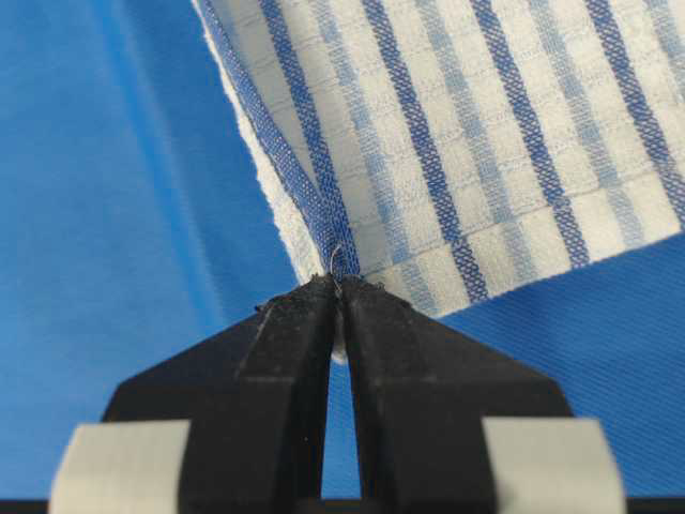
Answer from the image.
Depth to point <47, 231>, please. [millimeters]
~218 mm
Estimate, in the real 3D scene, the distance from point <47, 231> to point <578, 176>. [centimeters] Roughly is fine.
~16 cm
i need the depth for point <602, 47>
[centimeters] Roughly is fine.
~18 cm
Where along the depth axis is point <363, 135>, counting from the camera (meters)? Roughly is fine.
~0.19 m
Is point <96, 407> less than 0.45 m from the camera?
yes
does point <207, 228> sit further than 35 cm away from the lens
no
